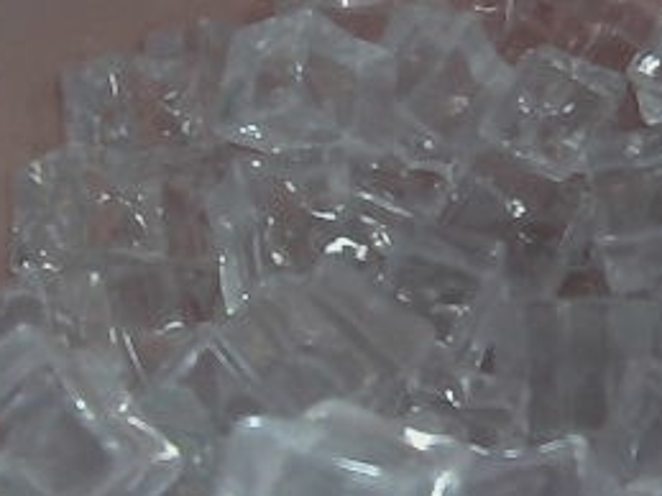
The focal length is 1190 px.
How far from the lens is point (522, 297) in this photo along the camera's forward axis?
0.199m

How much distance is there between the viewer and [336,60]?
0.217 meters

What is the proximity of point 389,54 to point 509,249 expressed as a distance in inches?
1.69

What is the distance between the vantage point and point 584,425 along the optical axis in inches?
7.39

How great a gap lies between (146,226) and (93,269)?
0.045 feet

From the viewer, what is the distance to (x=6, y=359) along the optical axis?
0.155 m

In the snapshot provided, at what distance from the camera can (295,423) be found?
5.96 inches

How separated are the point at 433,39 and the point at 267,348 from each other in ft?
0.220

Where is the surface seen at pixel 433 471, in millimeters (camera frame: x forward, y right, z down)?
(148, 13, 28)

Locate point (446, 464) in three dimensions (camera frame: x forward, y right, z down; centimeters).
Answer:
(14.9, 1.4, 2.7)

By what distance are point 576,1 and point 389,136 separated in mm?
50

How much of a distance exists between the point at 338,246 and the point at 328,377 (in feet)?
0.090

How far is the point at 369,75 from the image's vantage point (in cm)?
21.7

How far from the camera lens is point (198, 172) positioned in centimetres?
21.1

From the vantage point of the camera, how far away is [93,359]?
0.173m

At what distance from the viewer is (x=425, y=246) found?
20.9cm

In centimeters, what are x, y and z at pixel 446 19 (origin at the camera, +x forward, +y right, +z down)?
(22.4, 2.2, -4.4)
